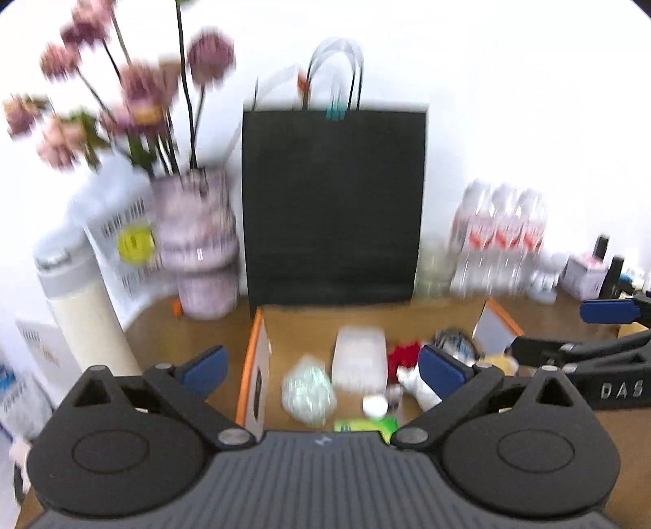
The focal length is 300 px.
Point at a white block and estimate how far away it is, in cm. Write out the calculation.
Pixel: (358, 357)
Opposite edges: (333, 358), (387, 362)
Span in the image = √((387 - 333)² + (362 - 358)²) = 54 px
Physical span ≈ 6.3 cm
Distance from the camera = focal length · physical span / span in the image = 300 · 6.3 / 54 = 35.0 cm
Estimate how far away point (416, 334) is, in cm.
40.6
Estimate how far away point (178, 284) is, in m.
0.47
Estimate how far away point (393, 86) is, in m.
0.42
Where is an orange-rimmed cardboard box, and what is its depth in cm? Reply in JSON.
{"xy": [248, 366], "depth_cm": 28.6}
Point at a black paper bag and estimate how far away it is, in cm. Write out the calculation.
Pixel: (333, 203)
Opposite edges: (243, 208), (422, 203)
Span in the image = √((422 - 243)² + (208 - 203)²) = 179 px
Physical span ≈ 24.4 cm
Distance from the camera = focal length · physical span / span in the image = 300 · 24.4 / 179 = 40.9 cm
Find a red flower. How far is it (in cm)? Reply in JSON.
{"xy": [403, 356], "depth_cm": 33.0}
